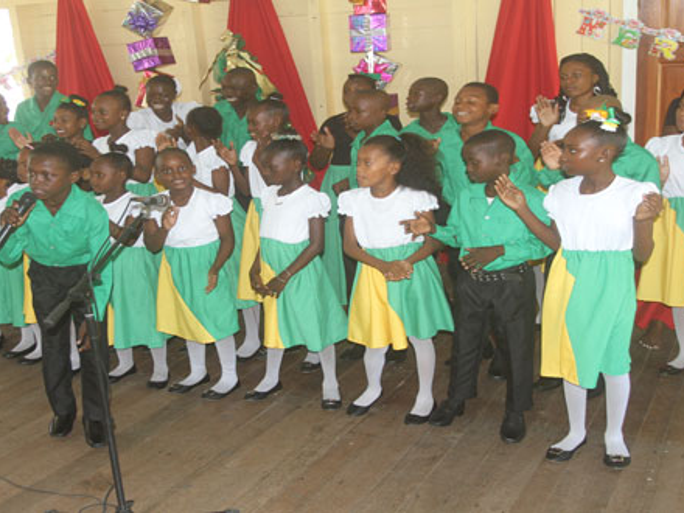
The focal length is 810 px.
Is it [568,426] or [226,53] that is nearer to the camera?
[568,426]

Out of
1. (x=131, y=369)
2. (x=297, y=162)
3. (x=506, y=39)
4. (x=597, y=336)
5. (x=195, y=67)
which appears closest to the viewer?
(x=597, y=336)

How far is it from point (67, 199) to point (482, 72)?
364cm

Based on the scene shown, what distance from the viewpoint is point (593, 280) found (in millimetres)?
2929

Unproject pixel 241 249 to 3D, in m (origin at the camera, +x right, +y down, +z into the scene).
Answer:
(-0.52, -0.04, 4.22)

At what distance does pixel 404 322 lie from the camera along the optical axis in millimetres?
3478

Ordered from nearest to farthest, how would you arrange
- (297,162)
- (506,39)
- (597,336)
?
1. (597,336)
2. (297,162)
3. (506,39)

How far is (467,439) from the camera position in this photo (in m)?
3.36

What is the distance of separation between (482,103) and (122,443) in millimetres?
2245

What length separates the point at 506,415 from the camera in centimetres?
334

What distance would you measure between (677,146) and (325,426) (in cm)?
200

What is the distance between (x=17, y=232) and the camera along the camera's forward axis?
10.5ft

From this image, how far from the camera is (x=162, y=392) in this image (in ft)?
13.3

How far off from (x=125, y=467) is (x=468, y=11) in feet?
13.3

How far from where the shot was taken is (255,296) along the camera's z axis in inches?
156

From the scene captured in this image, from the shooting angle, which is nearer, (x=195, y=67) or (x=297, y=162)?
(x=297, y=162)

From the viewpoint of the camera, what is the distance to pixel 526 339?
127 inches

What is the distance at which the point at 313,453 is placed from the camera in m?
3.31

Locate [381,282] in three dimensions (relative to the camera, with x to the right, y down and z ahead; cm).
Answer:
(17, 11, 346)

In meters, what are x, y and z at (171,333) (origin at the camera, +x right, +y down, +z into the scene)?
(-0.83, 0.37, 3.92)

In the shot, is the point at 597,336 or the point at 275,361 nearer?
the point at 597,336

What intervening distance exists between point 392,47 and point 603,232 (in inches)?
143

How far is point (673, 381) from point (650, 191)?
134 centimetres
